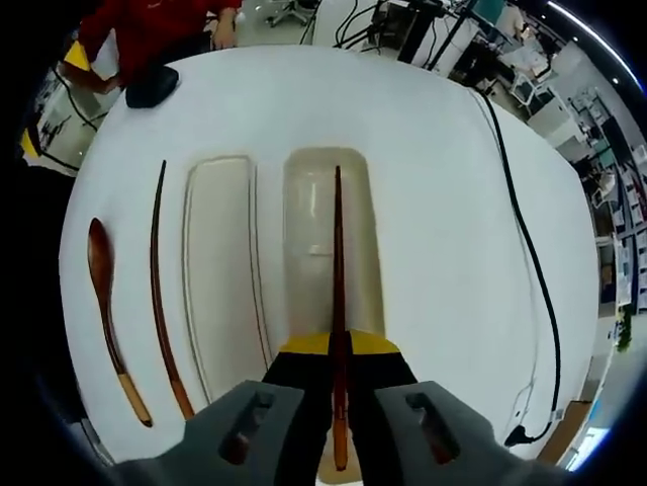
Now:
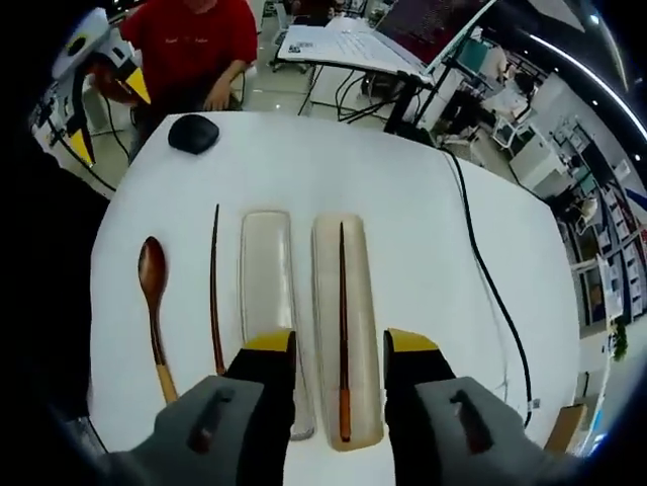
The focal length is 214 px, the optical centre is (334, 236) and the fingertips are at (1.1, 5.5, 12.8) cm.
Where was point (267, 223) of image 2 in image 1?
[221, 172]
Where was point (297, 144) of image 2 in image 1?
[276, 73]
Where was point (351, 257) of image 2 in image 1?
[348, 211]
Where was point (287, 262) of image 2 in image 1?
[248, 223]
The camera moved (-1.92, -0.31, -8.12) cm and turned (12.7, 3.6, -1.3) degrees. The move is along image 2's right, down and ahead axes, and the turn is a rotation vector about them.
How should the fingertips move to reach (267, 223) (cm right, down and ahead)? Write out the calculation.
Match in image 1: (221, 172)
Lens distortion: too large to triangulate
Depth by eye ≈ 22.2 cm
Right of the camera ≈ -7.3 cm
Down from the camera ≈ -1.5 cm
From the fingertips = (right, down, depth) − fingertips = (-7.3, -1.5, 22.2) − (1.1, 5.5, 12.8) = (-8.4, -7.0, 9.4) cm
Between the fingers? no
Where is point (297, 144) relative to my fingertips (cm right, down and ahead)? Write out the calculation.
Match in image 1: (276, 73)
Lens distortion: too large to triangulate
Depth by eye ≈ 28.9 cm
Right of the camera ≈ -5.4 cm
Down from the camera ≈ -13.5 cm
From the fingertips = (right, down, depth) − fingertips = (-5.4, -13.5, 28.9) − (1.1, 5.5, 12.8) = (-6.5, -19.0, 16.1) cm
Between the fingers? no
